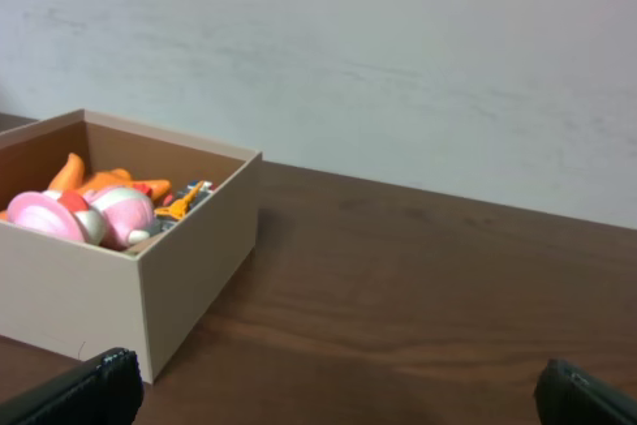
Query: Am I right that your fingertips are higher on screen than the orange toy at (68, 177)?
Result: No.
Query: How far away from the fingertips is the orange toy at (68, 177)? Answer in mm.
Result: The gap is 332mm.
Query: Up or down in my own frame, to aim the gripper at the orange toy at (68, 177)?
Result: It's down.
